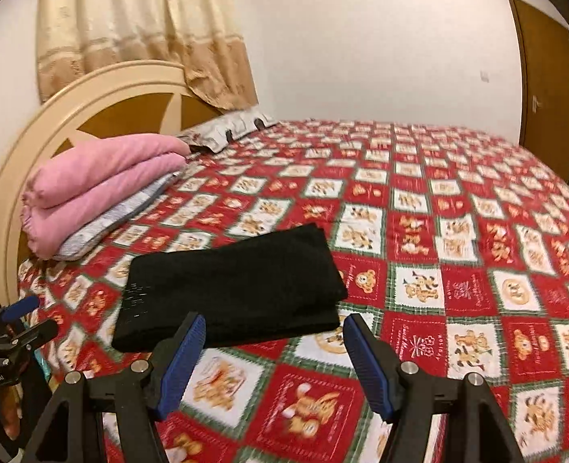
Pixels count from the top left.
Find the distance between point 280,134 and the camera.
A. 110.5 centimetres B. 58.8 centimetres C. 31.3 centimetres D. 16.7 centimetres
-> A. 110.5 centimetres
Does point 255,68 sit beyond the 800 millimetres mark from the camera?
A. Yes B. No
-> A. Yes
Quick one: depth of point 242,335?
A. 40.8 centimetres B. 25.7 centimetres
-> B. 25.7 centimetres
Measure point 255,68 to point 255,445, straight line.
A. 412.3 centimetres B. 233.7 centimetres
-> B. 233.7 centimetres
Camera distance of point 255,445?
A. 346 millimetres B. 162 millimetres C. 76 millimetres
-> B. 162 millimetres
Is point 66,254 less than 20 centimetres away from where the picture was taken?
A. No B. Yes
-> A. No
